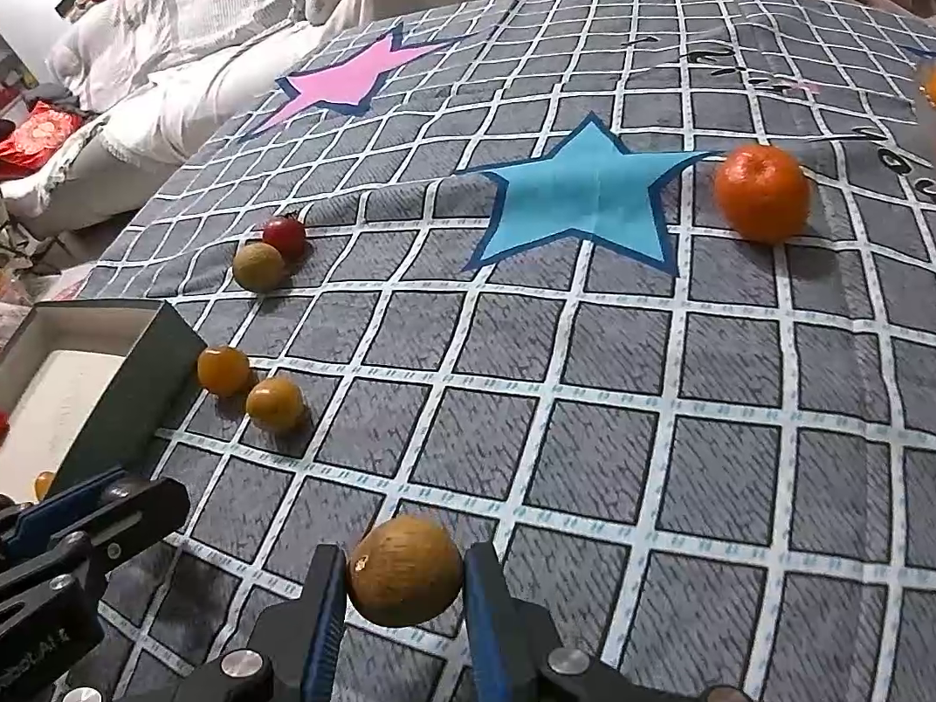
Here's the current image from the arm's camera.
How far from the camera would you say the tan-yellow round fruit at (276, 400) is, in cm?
Approx. 19.2 centimeters.

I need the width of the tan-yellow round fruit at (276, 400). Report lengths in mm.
Approx. 22 millimeters.

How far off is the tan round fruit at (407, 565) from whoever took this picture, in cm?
Approx. 10.7 centimeters.

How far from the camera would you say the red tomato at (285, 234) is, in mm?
Approx. 258 millimeters.

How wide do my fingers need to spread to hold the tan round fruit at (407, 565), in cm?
Approx. 2.5 centimeters.

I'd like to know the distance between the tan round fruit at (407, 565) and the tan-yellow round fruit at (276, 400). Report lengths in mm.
Approx. 105 millimeters.

